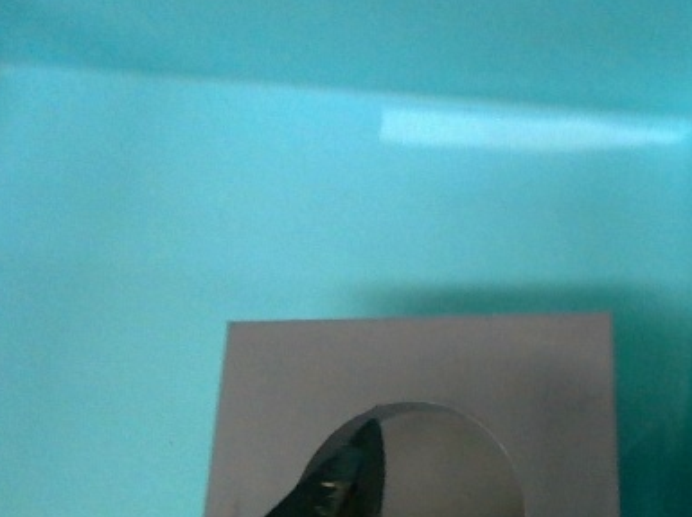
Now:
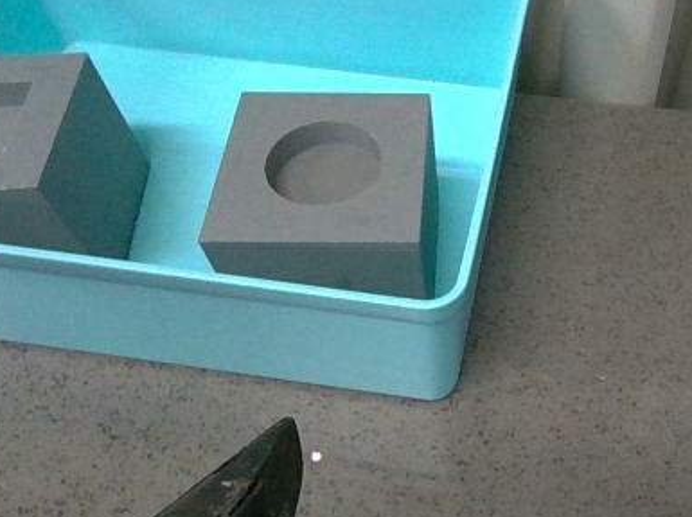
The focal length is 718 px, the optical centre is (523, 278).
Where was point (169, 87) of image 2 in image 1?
[148, 145]
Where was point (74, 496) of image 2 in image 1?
out of view
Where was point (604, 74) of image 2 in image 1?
out of view
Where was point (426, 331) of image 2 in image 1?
out of view
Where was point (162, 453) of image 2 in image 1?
out of view
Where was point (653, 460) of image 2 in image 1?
out of view
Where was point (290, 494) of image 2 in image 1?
on the gripper
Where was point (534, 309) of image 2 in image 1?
out of view
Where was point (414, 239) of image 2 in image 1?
out of view
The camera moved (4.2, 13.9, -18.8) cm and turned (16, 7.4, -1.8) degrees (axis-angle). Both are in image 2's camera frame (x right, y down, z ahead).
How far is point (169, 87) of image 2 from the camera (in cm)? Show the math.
Match in image 1: (148, 145)
Lens distortion: small
Corrected for the turn = (148, 145) rotated by (-16, -7.4, 1.8) degrees = (29, 331)
Parallax in y = 331 - 87 = 244 px
Pixels from centre = 331 - 278 = 53 px
Depth = (focal length * move down - pixels from centre * move ahead) / parallax = (718 * 13.9 - 53 * (-18.8)) / 244 = (9980.2 - (-996.4)) / 244 = 10976.6 / 244 = 45.0 cm
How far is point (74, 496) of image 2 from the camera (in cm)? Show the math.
Match in image 1: out of view, so can't triangulate
Depth by eye ≈ 30.5 cm
